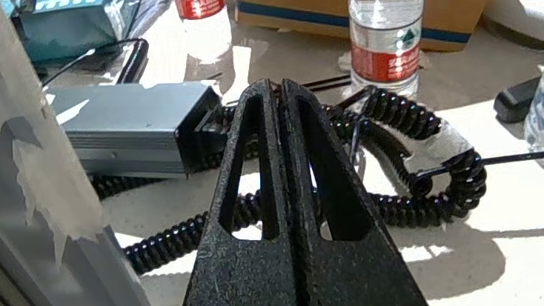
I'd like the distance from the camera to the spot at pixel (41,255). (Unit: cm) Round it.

The spot at pixel (41,255) sits about 22 centimetres away.

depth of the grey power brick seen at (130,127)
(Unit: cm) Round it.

It's roughly 42 centimetres from the lens.

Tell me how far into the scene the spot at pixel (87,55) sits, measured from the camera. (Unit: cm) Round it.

Estimated at 64 centimetres.

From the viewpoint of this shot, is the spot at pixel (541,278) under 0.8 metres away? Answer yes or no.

yes

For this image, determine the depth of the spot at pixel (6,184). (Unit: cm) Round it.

I'd say 19 centimetres.

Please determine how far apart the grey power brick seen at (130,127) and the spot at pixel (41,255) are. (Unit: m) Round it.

It's about 0.21 metres.

